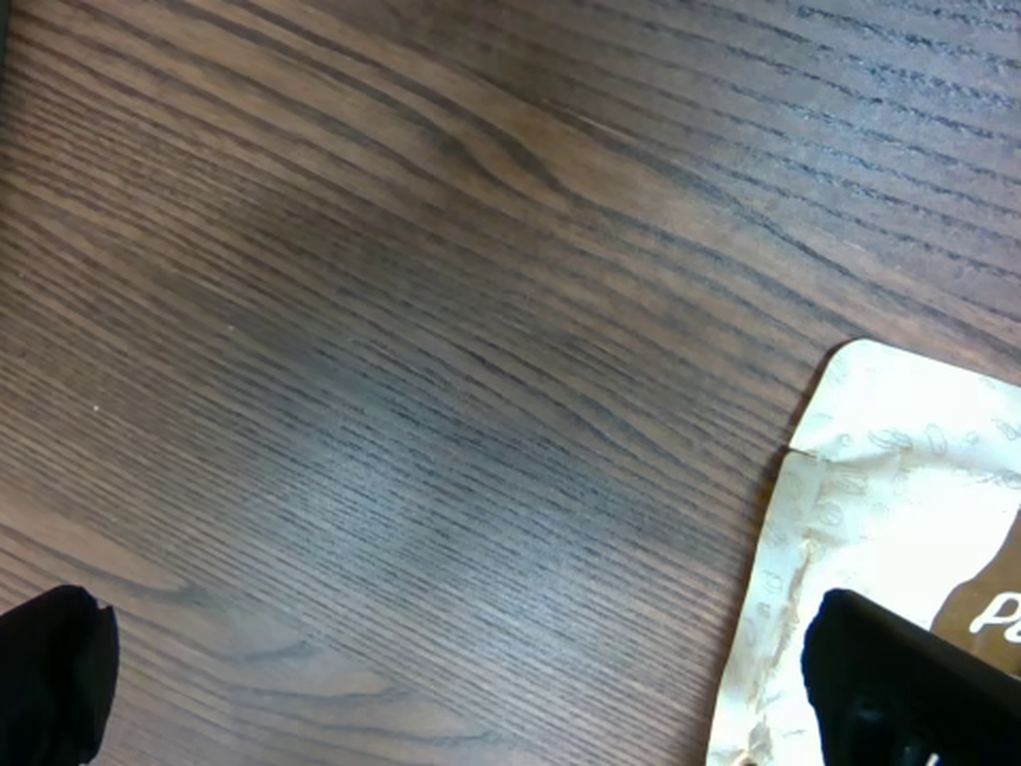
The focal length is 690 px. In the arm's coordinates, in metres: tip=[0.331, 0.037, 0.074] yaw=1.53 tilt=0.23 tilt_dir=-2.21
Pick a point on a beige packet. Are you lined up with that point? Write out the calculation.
Beige packet: at (941, 503)
Where the gripper would land: (497, 419)
Gap right in the picture: about 0.097 m
Gap up in the picture: about -0.008 m
Picture right, in the arm's axes = (cos(yaw), sin(yaw)) = (cos(1.53), sin(1.53)) = (0.041, 0.999)
Picture up, in the arm's axes = (-sin(yaw), cos(yaw)) = (-0.999, 0.041)
Move = gap right * picture right + gap up * picture up = 0.097 * (0.041, 0.999) + (-0.008) * (-0.999, 0.041) = (0.012, 0.097) m
Target = tip + move = (0.331, 0.037) + (0.012, 0.097) = (0.343, 0.134) m
Distance to move = sqrt(0.012^2 + 0.097^2) = 0.098 m
Lined up (within 0.02 m)? 0.098 >= 0.02, so no
